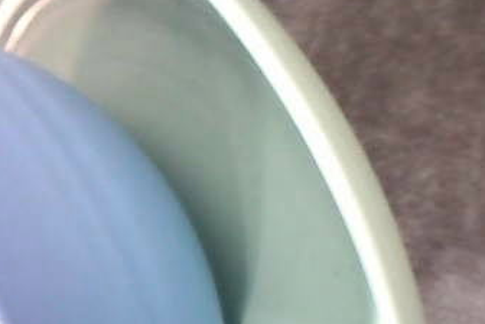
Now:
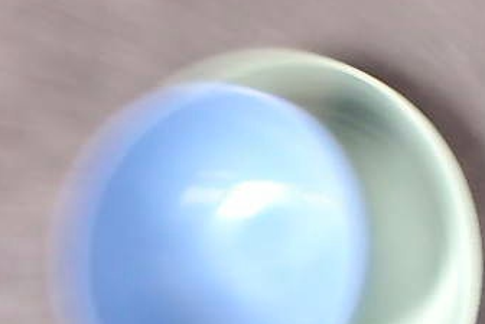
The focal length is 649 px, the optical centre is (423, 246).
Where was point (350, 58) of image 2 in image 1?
out of view
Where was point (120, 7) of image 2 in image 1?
out of view
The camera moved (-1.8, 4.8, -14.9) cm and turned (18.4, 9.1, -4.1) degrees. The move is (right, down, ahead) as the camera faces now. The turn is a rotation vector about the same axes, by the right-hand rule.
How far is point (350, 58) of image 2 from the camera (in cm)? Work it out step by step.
In image 1: out of view, so can't triangulate
Depth by eye ≈ 31.2 cm
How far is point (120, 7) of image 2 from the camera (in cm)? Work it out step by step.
In image 1: out of view, so can't triangulate
Depth by eye ≈ 35.5 cm
